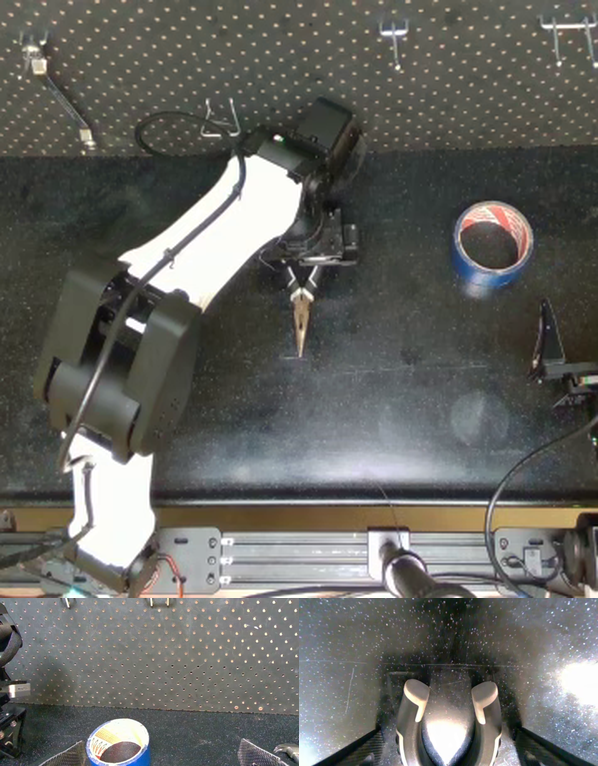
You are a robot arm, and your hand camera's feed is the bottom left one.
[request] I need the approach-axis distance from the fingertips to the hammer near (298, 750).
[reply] around 4.7 inches
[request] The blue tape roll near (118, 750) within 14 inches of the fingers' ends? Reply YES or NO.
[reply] YES
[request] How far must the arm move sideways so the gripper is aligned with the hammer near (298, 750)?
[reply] right: 8.5 inches
